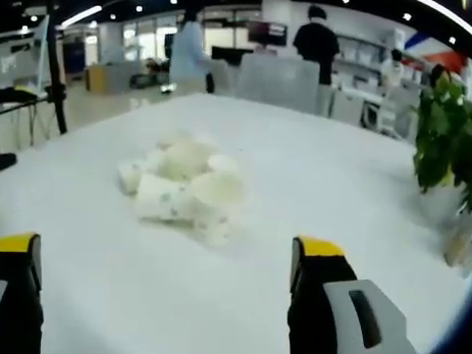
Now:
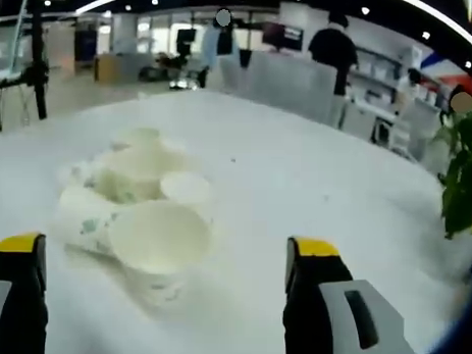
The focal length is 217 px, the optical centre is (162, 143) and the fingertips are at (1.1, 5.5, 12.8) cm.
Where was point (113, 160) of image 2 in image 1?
[169, 154]
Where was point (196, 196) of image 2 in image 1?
[232, 168]
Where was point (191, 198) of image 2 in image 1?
[230, 169]
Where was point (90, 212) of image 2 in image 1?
[164, 189]
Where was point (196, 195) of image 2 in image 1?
[232, 167]
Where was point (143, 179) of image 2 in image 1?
[193, 163]
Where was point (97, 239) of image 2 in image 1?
[171, 206]
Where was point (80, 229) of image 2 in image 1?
[159, 200]
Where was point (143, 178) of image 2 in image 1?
[194, 162]
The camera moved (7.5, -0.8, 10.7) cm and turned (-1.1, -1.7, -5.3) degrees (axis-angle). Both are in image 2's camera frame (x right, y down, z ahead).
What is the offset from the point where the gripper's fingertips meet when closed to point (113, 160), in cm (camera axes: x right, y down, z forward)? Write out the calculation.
Match in image 1: (169, 154)
Lens distortion: small
Without the rotation = (169, 154) rotated by (1.1, 1.7, 5.3) degrees = (175, 151)
Shift in x = 175 - 113 = 62 px
Pixels from centre = 175 - 162 = 13 px
Depth = (focal length · move right - pixels from centre · move ahead) / shift = (217 · 7.5 - 13 · 10.7) / 62 = (1627.5 - 139.1) / 62 = 1488.4 / 62 = 24.0 cm
Right of the camera ≈ -5.6 cm
Down from the camera ≈ 2.0 cm
Offset = (right, down, depth) - fingertips = (-5.6, 2.0, 24.0) - (1.1, 5.5, 12.8) = (-6.7, -3.5, 11.2) cm
Would the fingertips close on that exact spot? no
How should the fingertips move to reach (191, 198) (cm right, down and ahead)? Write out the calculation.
Match in image 1: (230, 169)
Lens distortion: too large to triangulate
Depth ≈ 18.7 cm
Right of the camera ≈ 2.5 cm
Down from the camera ≈ 4.9 cm
Offset = (right, down, depth) - fingertips = (2.5, 4.9, 18.7) - (1.1, 5.5, 12.8) = (1.4, -0.6, 5.9) cm
Would the fingertips close on that exact spot? no
